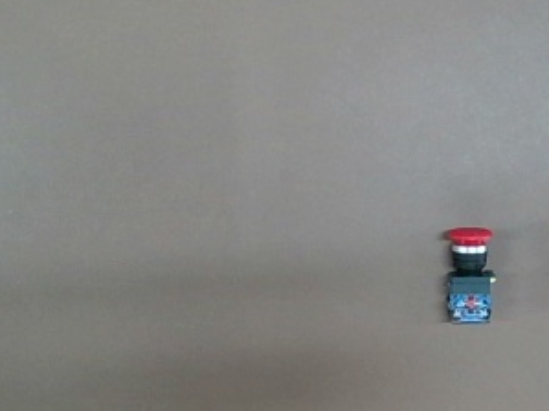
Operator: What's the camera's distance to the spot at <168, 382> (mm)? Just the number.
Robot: 641
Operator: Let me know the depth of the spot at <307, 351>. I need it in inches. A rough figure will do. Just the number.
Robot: 24
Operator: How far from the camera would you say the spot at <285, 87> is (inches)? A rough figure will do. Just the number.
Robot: 24
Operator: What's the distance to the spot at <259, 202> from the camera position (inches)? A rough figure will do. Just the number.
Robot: 24
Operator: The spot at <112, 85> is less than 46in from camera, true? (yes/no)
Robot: yes
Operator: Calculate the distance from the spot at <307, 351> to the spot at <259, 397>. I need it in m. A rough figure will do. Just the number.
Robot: 0.06
